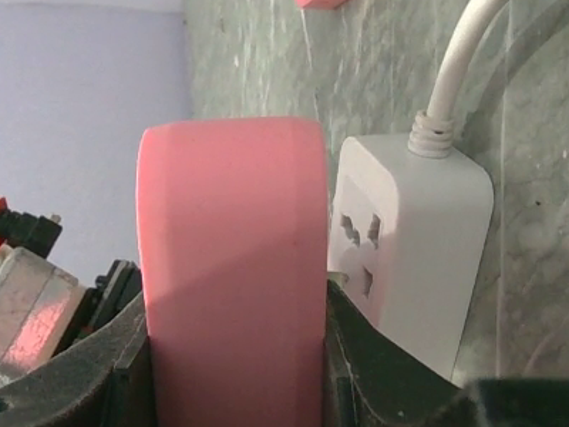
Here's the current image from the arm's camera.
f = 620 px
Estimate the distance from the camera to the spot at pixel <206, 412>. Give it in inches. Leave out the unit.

4.2

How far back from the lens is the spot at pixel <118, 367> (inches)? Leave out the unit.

3.5

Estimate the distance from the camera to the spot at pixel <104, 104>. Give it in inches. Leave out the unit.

33.9

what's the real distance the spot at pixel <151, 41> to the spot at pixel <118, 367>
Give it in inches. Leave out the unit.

34.5

